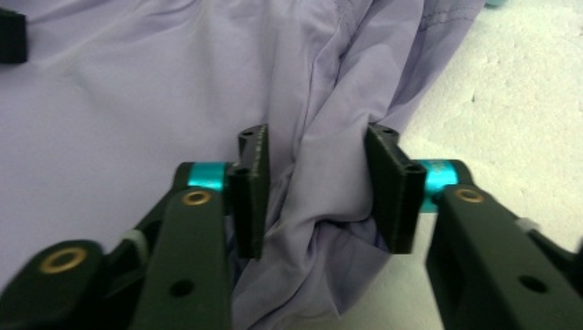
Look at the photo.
Is the shorts @ [171, 88] nearer than 0.17 m to the camera or not?

yep

Is point [553, 110] nearer than 0.06 m to the camera or not?

nope

Is point [151, 266] nearer than 0.04 m to the camera or not?

nope

Is point [323, 289] nearer than 0.1 m to the camera or not?

yep

Is point [560, 191] nearer than 0.08 m to the camera or not?

nope

Is point [282, 260] nearer than 0.1 m to the camera or not?

yep

Estimate depth: point [466, 193].

0.070 m

